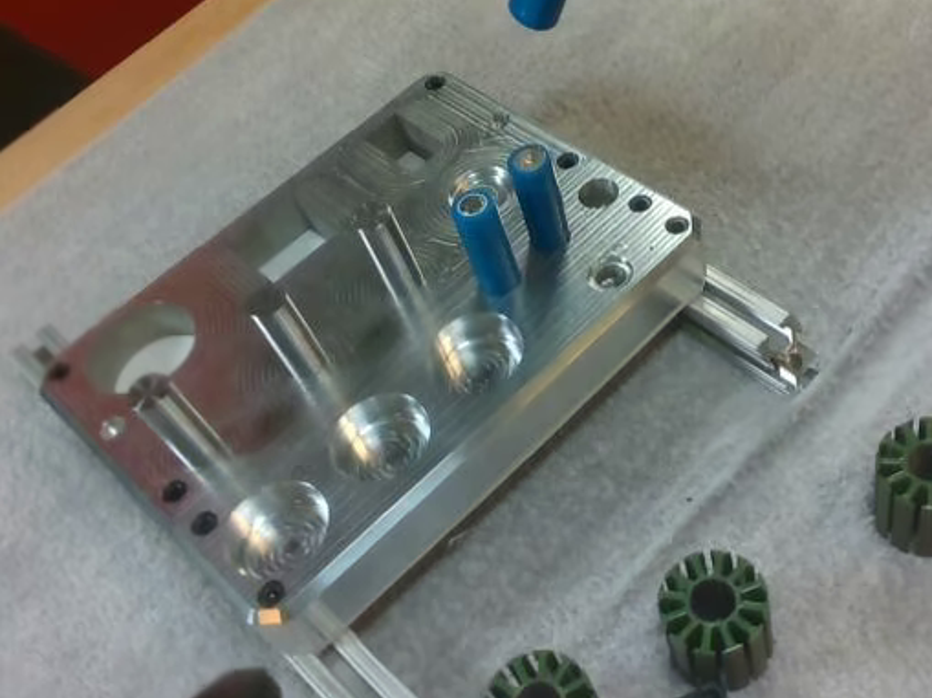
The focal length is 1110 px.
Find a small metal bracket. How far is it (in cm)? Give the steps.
Position in the image: (738, 317)
Endpoints: (705, 288), (812, 377)
Span in pixels = sqrt((812 - 705)^2 + (377 - 288)^2) = 139 px
Physical span ≈ 6.2 cm
Distance from the camera = focal length * physical span / span in pixels = 1110 * 6.2 / 139 = 49.5 cm
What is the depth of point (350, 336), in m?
0.467
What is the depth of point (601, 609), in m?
0.440
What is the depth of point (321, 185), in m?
0.522
